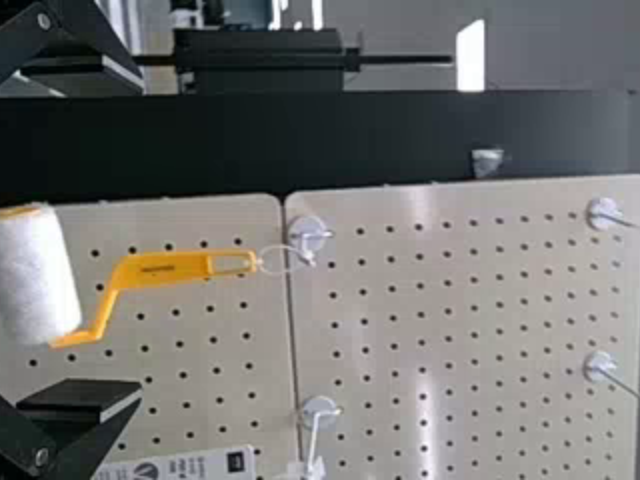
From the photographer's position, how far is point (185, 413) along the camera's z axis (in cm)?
39.7

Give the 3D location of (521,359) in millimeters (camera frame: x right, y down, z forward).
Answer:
(215, 127, 449)

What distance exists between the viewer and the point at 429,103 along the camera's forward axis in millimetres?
427

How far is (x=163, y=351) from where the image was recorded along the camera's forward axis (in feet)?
1.27

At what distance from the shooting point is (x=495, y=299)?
43.4cm

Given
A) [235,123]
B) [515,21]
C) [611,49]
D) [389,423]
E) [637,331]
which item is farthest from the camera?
[515,21]

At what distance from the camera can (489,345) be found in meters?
0.44

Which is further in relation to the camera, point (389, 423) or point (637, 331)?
point (637, 331)

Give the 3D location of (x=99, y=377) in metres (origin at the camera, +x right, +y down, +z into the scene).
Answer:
(-0.189, 0.118, 0.381)

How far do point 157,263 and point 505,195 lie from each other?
1.069ft

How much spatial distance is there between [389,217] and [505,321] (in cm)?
17.0

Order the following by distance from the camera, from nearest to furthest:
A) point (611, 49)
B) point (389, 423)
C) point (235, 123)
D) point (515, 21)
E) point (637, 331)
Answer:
point (235, 123), point (389, 423), point (637, 331), point (611, 49), point (515, 21)

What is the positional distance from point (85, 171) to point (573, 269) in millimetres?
486

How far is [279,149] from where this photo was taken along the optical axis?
407mm

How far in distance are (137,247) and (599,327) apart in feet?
1.58

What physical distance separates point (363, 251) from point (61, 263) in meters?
0.24

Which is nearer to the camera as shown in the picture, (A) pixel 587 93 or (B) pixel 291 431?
(B) pixel 291 431

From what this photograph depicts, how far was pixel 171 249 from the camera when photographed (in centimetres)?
37.9

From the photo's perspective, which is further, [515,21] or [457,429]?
[515,21]

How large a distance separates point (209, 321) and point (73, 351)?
0.370 feet

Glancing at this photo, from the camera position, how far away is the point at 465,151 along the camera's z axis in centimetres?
43.9

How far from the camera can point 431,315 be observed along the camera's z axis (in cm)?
42.5

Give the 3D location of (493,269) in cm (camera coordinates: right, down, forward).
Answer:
(17.6, 2.9, 43.0)
